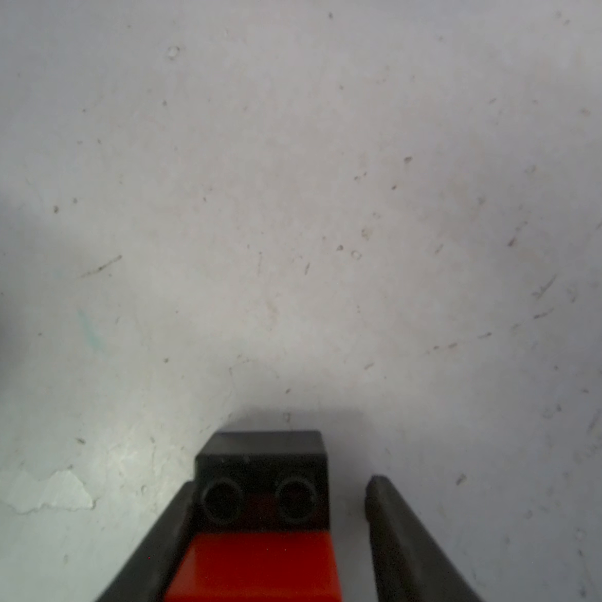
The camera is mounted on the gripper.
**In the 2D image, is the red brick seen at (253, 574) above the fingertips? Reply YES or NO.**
NO

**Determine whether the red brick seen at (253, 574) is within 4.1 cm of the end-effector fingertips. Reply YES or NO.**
YES

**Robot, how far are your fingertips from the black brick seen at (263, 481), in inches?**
0.8 in

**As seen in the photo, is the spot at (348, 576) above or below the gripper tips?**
below

